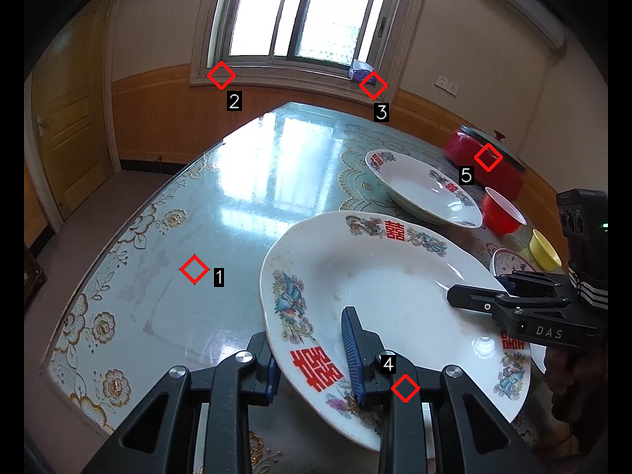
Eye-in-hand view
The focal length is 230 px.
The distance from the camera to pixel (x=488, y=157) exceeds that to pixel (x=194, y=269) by 12.5 inches.
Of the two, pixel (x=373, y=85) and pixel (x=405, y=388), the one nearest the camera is pixel (x=405, y=388).
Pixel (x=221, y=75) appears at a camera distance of 42.3 inches.
